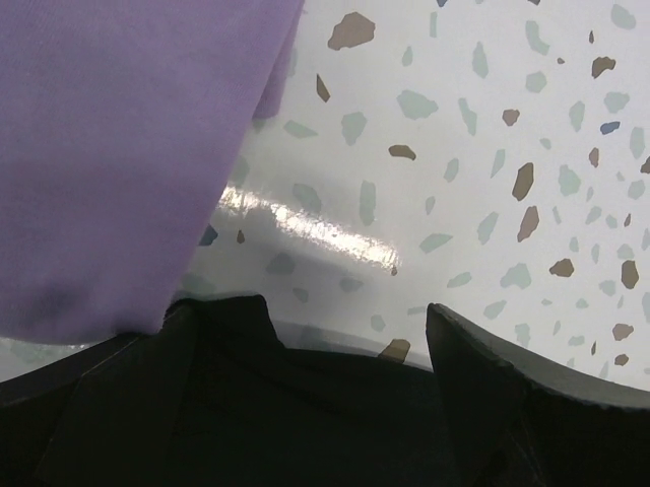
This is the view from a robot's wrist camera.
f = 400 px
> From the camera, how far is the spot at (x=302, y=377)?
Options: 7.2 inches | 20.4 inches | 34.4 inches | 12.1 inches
7.2 inches
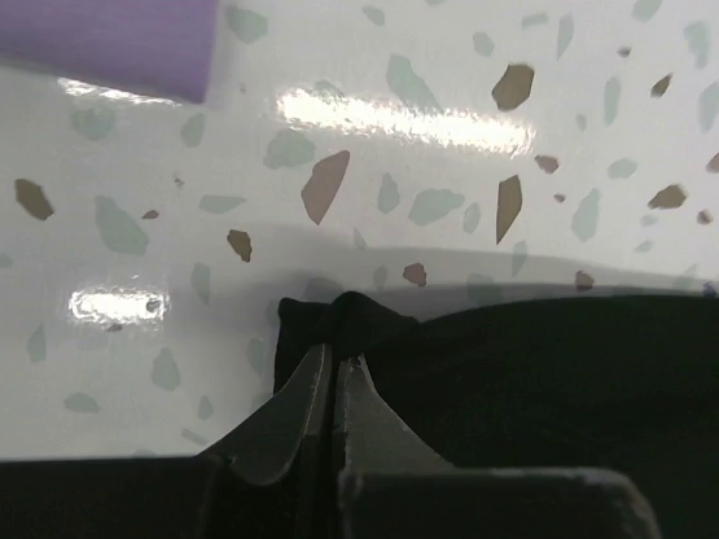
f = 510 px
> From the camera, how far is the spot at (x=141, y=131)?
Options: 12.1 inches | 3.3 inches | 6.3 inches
6.3 inches
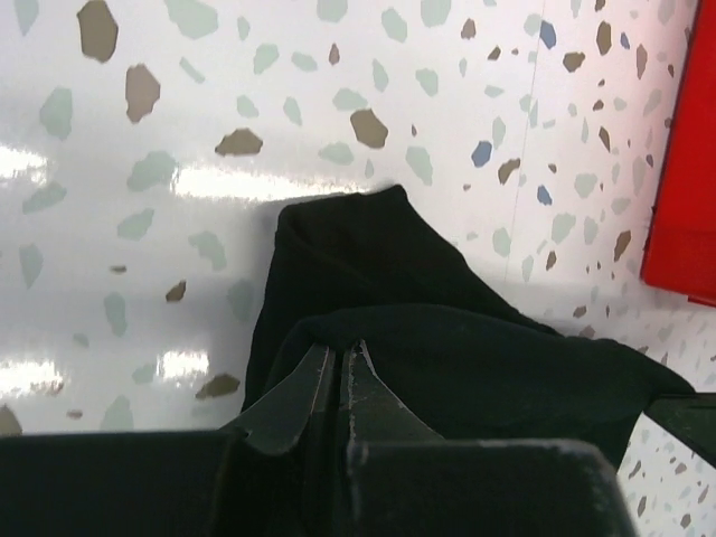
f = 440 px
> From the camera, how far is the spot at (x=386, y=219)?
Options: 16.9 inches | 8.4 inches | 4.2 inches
8.4 inches
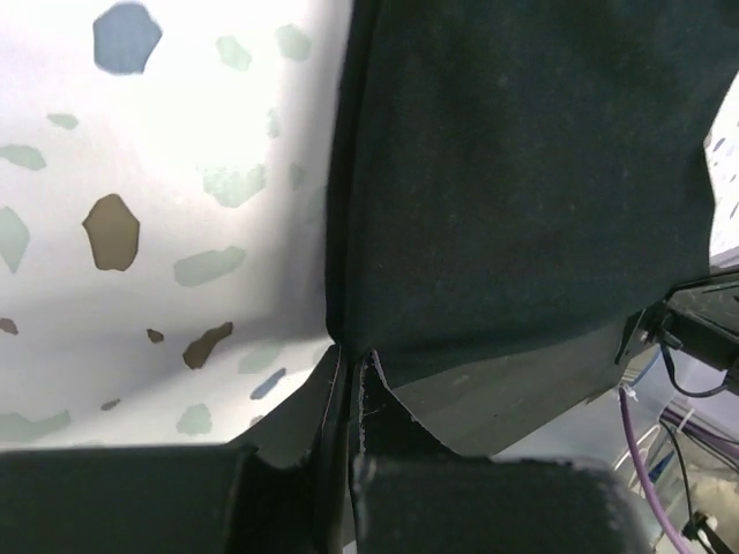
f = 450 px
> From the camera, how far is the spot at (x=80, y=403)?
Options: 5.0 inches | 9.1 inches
5.0 inches
